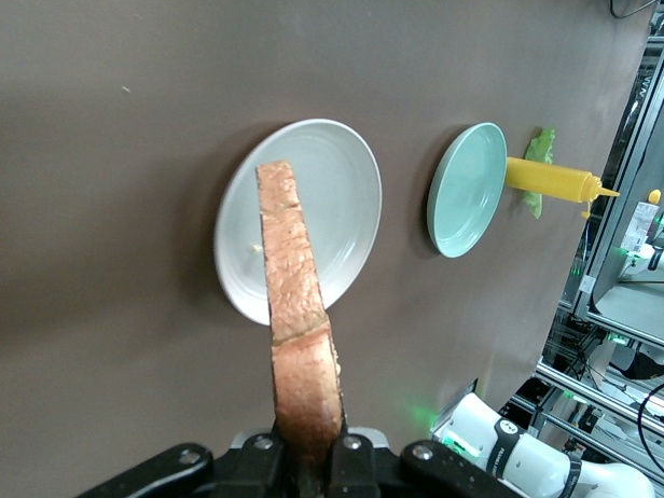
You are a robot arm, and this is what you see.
The point at (469, 439) and the point at (224, 84): distance? I need it in centimeters. Just the number.
88.7
Compute the depth of the point at (41, 57) in camera coordinates. I need it in centimeters. Just the number.
23.5
Tell me the distance from the camera to the point at (469, 439). I need it in centimeters. Just the number.
90.3
Under 50cm from the camera, the point at (121, 253)?
yes
Can you estimate how far the point at (406, 25) is from the point at (385, 430)? I need it in centimeters. Just the number.
62.5
distance camera the point at (385, 430)
I need it in centimeters. Just the number.
72.7
From where this photo was taken, how far away is the point at (406, 25)? I need it in centimeters. Just the number.
42.8
